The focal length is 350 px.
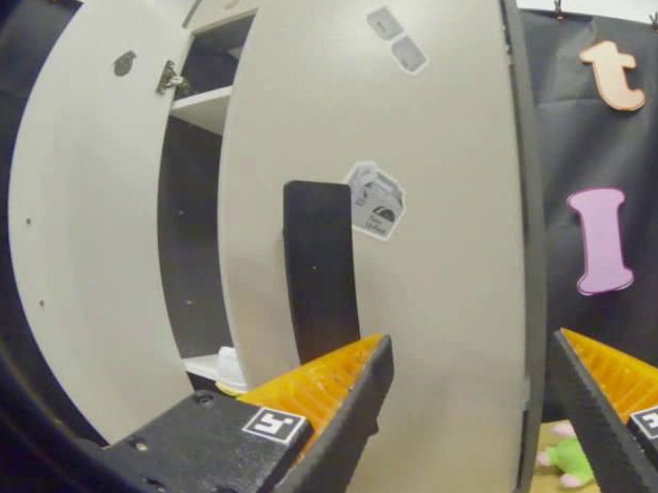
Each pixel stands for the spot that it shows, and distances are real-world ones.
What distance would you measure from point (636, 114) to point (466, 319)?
34.26 inches

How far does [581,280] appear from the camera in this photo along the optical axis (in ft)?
2.118

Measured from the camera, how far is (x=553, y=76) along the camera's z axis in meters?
0.659

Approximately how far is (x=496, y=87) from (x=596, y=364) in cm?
29.6

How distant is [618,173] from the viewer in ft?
1.915

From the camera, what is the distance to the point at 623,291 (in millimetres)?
604

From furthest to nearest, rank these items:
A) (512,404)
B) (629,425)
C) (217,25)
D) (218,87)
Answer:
(218,87), (217,25), (512,404), (629,425)

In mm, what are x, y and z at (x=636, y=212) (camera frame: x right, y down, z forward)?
(745, -75, 569)

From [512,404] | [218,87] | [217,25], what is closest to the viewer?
[512,404]

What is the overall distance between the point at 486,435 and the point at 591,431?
291mm

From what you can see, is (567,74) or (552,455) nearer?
(552,455)

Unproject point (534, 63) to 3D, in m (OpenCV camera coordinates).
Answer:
(0.527, -0.584, 0.671)

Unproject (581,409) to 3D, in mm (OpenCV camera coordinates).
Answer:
(78, 70, 80)

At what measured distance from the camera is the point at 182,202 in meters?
0.525

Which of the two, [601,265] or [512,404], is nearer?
[512,404]

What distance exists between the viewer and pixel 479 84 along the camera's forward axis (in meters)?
0.261

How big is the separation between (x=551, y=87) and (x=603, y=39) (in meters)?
0.306

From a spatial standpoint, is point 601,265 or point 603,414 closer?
point 603,414

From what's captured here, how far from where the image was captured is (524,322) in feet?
0.923

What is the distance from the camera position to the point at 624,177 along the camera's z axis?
1.888 ft

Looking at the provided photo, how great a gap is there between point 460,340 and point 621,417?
0.227 metres

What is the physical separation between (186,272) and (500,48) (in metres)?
0.571

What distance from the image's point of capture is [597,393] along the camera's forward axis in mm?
73
